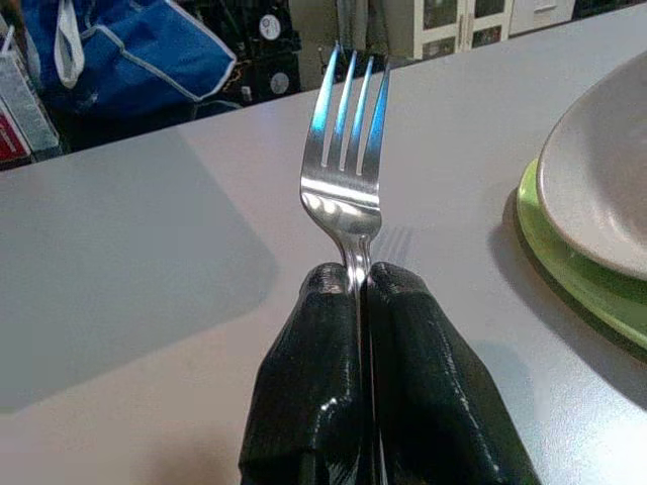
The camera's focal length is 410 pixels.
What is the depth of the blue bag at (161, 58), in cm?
57.6
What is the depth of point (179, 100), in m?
0.623
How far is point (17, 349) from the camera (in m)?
0.232
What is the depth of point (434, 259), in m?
0.250
